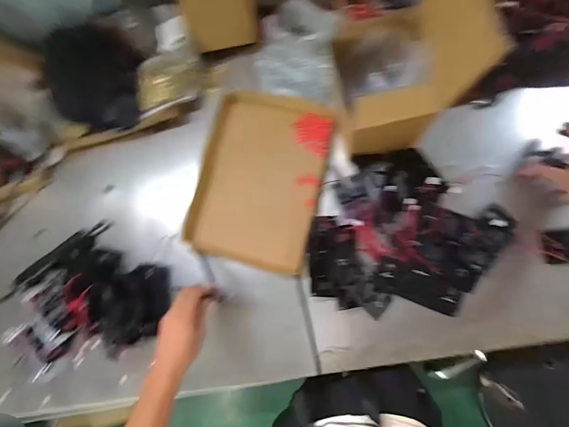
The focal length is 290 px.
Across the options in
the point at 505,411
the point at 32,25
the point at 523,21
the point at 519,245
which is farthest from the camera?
the point at 505,411

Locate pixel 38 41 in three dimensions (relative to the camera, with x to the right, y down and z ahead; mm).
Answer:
(-552, -386, 641)

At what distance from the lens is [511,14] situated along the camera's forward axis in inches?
17.96

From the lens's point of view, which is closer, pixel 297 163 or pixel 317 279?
pixel 317 279

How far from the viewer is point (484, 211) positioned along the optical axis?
461mm

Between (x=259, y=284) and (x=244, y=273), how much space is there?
3.4 centimetres

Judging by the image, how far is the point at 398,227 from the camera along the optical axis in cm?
48.0

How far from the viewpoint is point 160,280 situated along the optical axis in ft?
1.895

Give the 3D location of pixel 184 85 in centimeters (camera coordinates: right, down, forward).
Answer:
(-20.1, -25.6, 57.3)

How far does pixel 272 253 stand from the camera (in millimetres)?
559

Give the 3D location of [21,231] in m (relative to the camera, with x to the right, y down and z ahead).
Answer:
(-0.670, 0.045, 0.729)

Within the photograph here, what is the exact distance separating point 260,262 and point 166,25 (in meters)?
0.500

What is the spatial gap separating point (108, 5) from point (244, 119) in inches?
11.91

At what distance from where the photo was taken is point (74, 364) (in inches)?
23.37

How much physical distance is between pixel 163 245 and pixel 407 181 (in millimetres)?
488

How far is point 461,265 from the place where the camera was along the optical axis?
0.457 metres

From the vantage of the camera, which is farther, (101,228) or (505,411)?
(505,411)

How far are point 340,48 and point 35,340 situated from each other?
804 millimetres

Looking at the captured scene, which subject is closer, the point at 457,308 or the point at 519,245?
the point at 457,308

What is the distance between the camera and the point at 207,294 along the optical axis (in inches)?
18.87

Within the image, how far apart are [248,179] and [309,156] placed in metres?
0.127

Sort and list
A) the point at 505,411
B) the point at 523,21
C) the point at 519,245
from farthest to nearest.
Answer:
the point at 505,411 → the point at 519,245 → the point at 523,21

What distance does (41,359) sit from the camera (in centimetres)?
60.8
